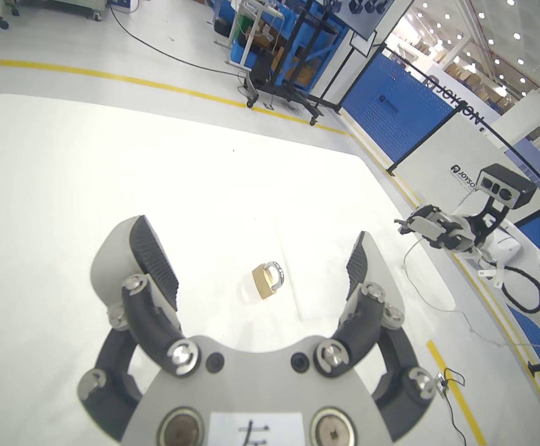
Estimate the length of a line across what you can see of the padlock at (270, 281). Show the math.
Actual span ≈ 4.4 cm
Edges: (261, 263), (276, 292)
Span in pixels = √((276 − 261)² + (292 − 263)²) = 33 px
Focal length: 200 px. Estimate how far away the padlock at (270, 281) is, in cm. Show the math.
Depth = focal length × actual span ÷ span in pixels = 200 × 4.4 ÷ 33 = 26.7 cm
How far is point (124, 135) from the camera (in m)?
0.33
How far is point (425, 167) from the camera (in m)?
2.62
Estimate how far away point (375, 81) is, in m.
2.93
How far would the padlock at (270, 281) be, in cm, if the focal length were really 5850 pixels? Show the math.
Depth = focal length × actual span ÷ span in pixels = 5850 × 4.4 ÷ 33 = 780.0 cm
